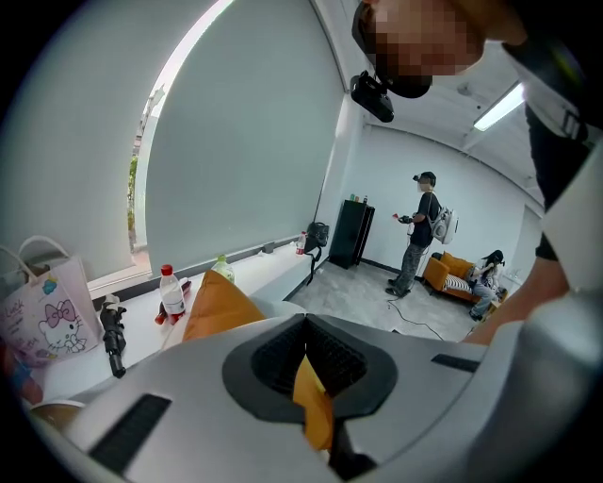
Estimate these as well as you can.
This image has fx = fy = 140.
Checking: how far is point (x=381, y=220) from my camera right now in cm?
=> 239.7 cm
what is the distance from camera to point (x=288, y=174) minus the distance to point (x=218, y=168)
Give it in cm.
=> 48.5 cm
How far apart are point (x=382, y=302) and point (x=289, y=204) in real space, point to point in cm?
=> 142.4 cm
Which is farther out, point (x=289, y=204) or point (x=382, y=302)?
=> Point (x=382, y=302)
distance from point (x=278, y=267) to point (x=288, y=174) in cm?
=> 66.1 cm
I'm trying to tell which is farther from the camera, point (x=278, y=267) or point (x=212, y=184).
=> Point (x=278, y=267)
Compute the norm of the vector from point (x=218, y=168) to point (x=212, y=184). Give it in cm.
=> 7.0 cm
